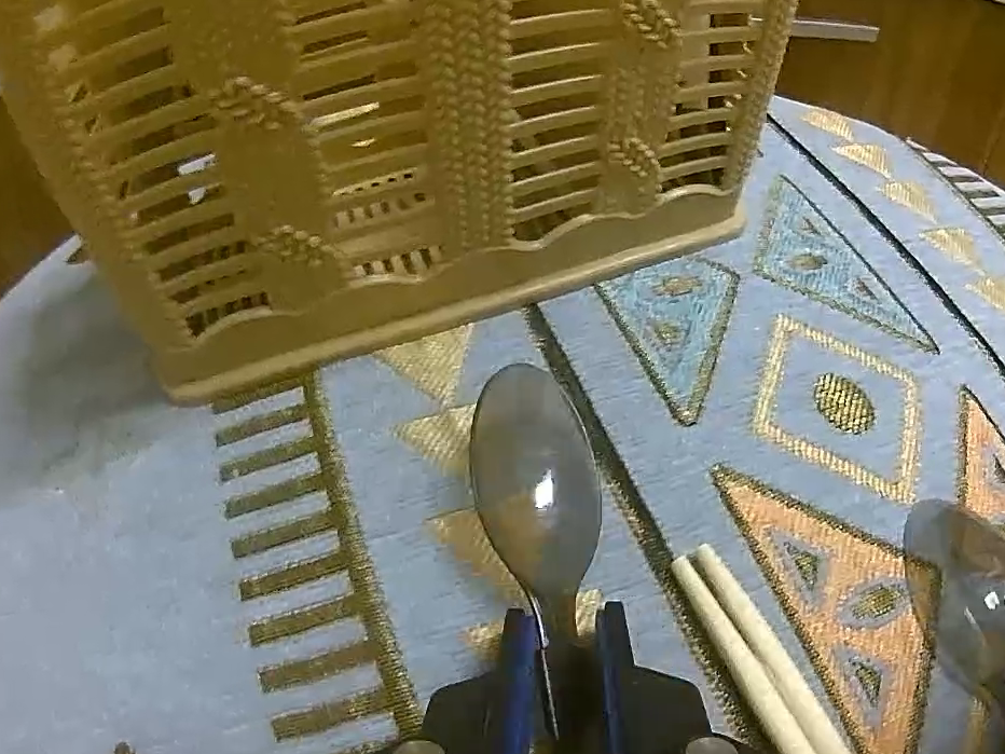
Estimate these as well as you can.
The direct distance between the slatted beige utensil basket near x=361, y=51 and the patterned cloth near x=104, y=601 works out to 136 mm.
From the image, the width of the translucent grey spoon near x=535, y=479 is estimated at 27 mm.
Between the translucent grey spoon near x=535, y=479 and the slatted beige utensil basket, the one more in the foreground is the slatted beige utensil basket.
